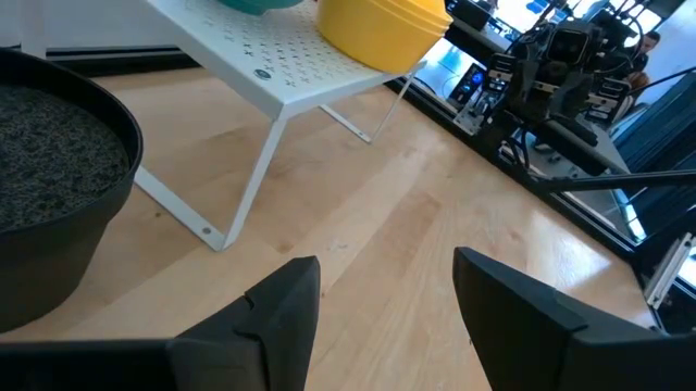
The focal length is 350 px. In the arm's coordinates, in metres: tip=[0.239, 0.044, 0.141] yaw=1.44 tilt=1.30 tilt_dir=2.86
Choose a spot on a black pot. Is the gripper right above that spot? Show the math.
Black pot: pixel (47, 249)
Spot straight below the gripper: below the image
Offset right in the image ≈ -0.106 m
Offset up in the image ≈ 0.021 m
Image right, in the arm's axes = (cos(yaw), sin(yaw)) = (cos(1.44), sin(1.44)) = (0.130, 0.991)
Image up, in the arm's axes = (-sin(yaw), cos(yaw)) = (-0.991, 0.130)
Move = offset right * image right + offset up * image up = -0.106 * (0.130, 0.991) + 0.021 * (-0.991, 0.130) = (-0.035, -0.102) m
New position = tip + move = (0.239, 0.044) + (-0.035, -0.102) = (0.204, -0.058) m
Length of the move = sqrt((-0.035)^2 + (-0.102)^2) = 0.108 m
Lined up (within 0.02 m)? 0.108 >= 0.02, so no
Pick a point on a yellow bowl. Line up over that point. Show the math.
Yellow bowl: pixel (365, 30)
Spot straight below the gripper: below the image
Offset right in the image ≈ -0.008 m
Offset up in the image ≈ 0.217 m
Image right, in the arm's axes = (cos(yaw), sin(yaw)) = (cos(1.44), sin(1.44)) = (0.130, 0.991)
Image up, in the arm's axes = (-sin(yaw), cos(yaw)) = (-0.991, 0.130)
Move = offset right * image right + offset up * image up = -0.008 * (0.130, 0.991) + 0.217 * (-0.991, 0.130) = (-0.216, 0.020) m
New position = tip + move = (0.239, 0.044) + (-0.216, 0.020) = (0.023, 0.064) m
Length of the move = sqrt((-0.216)^2 + 0.020^2) = 0.217 m
Lined up before the move (within 0.02 m)? 0.217 >= 0.02, so no
